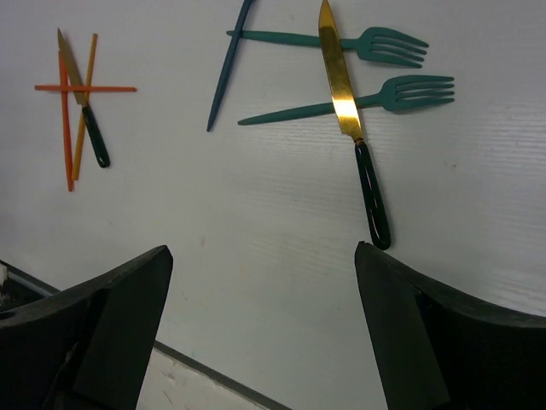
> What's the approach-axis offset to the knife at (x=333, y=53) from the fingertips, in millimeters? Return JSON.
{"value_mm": 173}
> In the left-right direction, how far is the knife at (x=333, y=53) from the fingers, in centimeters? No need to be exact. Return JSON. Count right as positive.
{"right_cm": 5}
